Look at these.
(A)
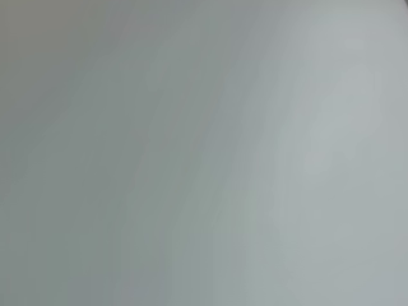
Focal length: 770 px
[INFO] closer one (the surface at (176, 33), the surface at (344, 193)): the surface at (344, 193)
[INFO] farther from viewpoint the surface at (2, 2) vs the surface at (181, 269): the surface at (2, 2)
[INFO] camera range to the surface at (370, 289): 14.0 inches
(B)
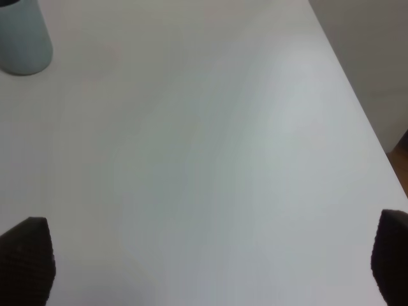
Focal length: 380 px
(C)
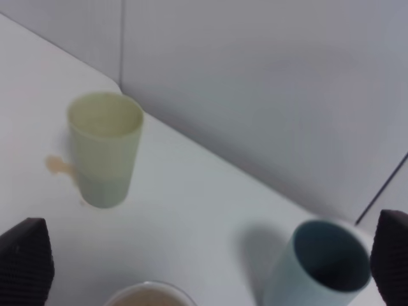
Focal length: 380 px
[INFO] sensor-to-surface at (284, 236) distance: 16.6 inches
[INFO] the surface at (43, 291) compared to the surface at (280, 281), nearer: the surface at (43, 291)
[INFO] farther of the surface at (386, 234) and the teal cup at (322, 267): the teal cup at (322, 267)
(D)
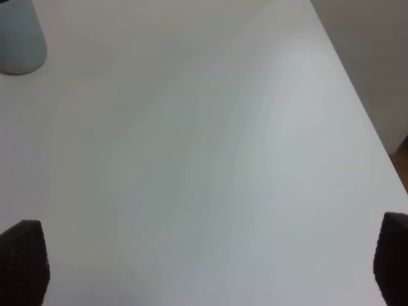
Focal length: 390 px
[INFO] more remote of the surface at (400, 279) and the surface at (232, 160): the surface at (232, 160)
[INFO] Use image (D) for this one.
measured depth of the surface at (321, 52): 19.2 inches
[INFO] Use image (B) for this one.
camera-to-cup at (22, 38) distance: 15.5 inches
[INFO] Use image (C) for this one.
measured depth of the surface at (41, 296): 4.0 inches
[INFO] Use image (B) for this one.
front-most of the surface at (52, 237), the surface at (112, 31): the surface at (52, 237)
